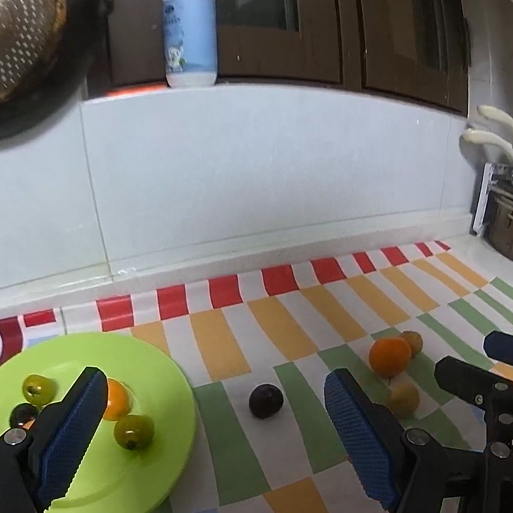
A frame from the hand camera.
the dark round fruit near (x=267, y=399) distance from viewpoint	238 millimetres
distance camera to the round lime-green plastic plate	187 millimetres
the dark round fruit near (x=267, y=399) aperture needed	29 millimetres
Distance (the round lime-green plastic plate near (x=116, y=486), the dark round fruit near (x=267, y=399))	133 millimetres
